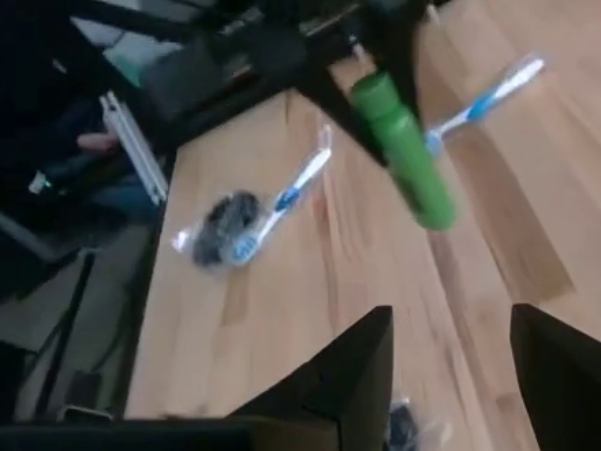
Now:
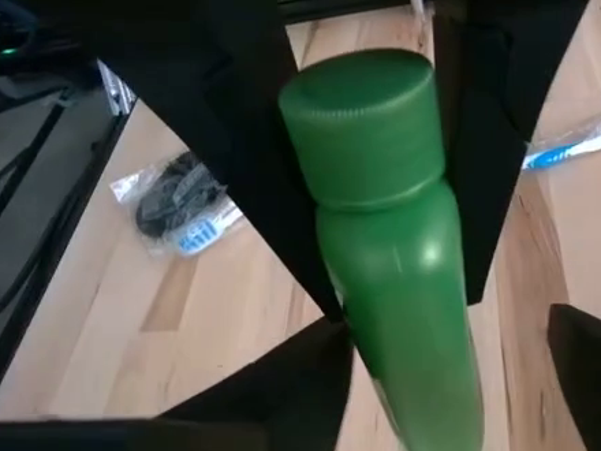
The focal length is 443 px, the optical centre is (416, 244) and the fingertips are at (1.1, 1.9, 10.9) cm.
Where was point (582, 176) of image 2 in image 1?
[509, 113]
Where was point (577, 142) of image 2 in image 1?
[497, 88]
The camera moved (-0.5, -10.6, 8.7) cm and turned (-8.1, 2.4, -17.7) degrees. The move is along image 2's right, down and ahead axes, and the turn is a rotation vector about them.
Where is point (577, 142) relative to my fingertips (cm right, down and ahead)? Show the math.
In image 1: (497, 88)
Lens distortion: small
Corrected for the turn = (497, 88) rotated by (8.1, -2.4, 17.7) degrees = (538, 48)
Shift in y = 48 - 142 = -94 px
Pixels from centre = 48 - 244 = -196 px
Depth = (focal length * move down - pixels from centre * move ahead) / shift = (443 * (-10.6) - (-196) * 8.7) / (-94) = (-4695.8 - (-1705.2)) / (-94) = -2990.6 / (-94) = 31.8 cm
Right of the camera = (x - centre x) * depth / focal length = (577 - 416) * 31.8 / 443 = 11.6 cm
Down from the camera = (y - centre y) * depth / focal length = (142 - 244) * 31.8 / 443 = -7.3 cm
From the fingertips = (right, down, depth) - fingertips = (11.6, -7.3, 31.8) - (1.1, 1.9, 10.9) = (10.5, -9.2, 20.9) cm
Would the fingertips close on that exact spot? no
